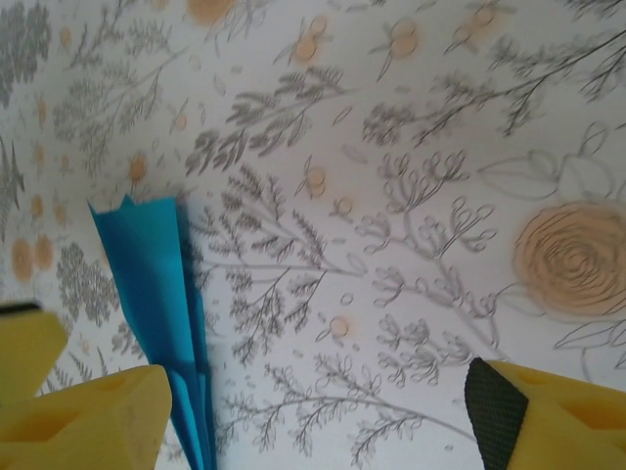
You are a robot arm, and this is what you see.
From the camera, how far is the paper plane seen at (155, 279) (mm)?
221
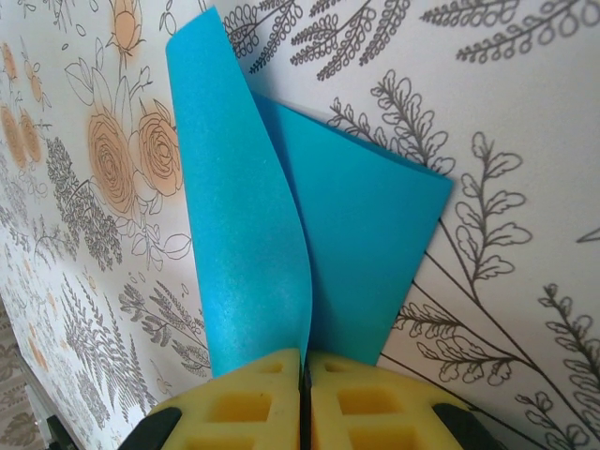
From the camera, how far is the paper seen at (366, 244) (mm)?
69
